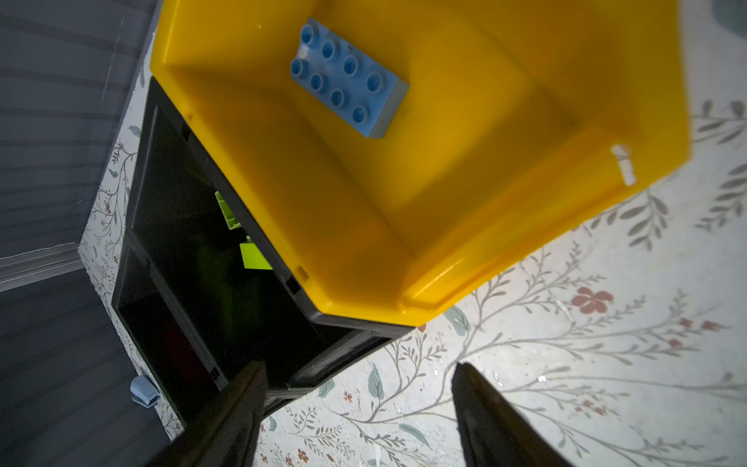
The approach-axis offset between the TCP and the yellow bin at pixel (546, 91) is 6.6 centimeters.
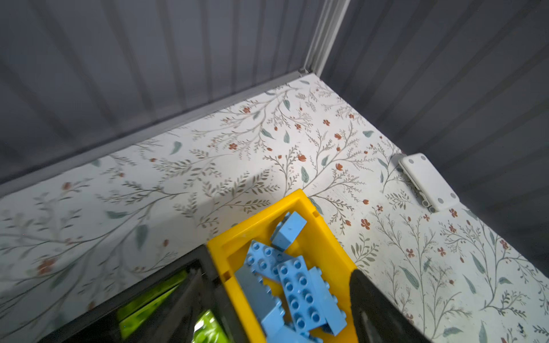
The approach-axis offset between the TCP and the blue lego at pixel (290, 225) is 10.6 centimeters.
